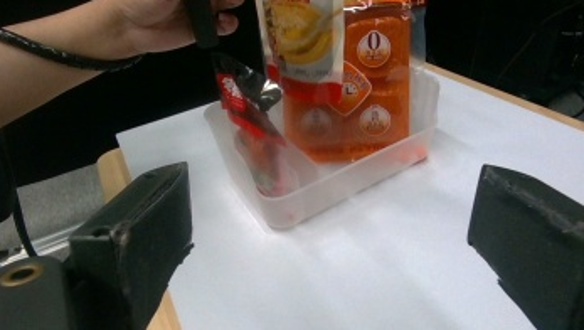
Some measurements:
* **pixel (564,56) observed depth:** 1571 mm
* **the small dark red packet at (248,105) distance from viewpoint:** 332 mm
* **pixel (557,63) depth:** 1530 mm
